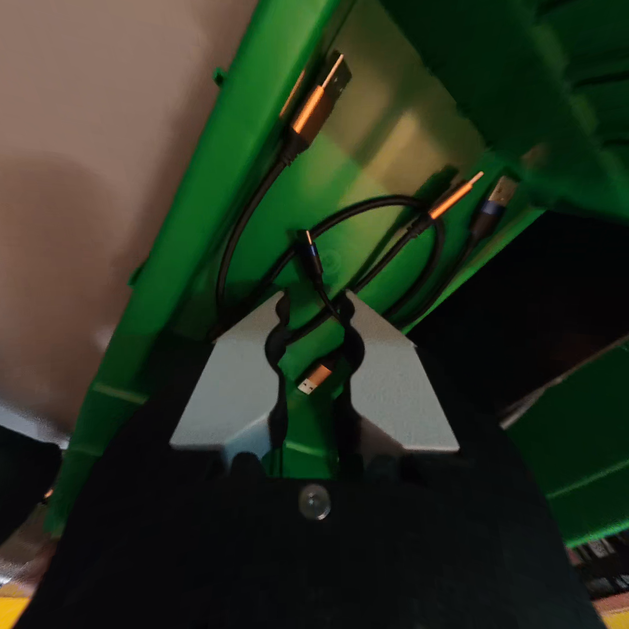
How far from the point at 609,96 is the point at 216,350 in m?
0.136

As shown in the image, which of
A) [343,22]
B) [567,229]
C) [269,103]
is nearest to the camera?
[269,103]

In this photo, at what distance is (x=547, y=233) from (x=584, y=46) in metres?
0.087

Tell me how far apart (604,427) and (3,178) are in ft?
1.207

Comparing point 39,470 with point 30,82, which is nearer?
point 30,82

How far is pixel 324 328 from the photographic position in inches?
7.19

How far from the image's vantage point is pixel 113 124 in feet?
0.372

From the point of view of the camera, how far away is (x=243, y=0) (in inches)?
3.84

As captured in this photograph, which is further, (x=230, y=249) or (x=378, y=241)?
(x=378, y=241)

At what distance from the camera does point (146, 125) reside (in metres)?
0.115

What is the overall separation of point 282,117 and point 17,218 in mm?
135

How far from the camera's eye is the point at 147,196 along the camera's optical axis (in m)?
0.130

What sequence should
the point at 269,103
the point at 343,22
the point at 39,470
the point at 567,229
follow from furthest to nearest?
the point at 39,470 > the point at 567,229 > the point at 343,22 > the point at 269,103

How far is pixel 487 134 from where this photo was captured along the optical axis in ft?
0.407

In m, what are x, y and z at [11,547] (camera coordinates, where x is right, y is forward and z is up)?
(-0.184, 0.165, -0.142)

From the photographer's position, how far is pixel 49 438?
22.0cm

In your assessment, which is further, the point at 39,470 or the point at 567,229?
the point at 39,470

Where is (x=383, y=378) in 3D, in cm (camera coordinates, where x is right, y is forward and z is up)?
(2.0, 8.1, -1.9)

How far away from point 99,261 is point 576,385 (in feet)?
1.078

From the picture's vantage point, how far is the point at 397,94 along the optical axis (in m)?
0.115

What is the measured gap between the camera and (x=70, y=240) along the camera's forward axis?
137mm

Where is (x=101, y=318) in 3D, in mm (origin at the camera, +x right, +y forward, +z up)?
(-129, 164, -3)

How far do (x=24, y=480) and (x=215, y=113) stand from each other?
0.248m
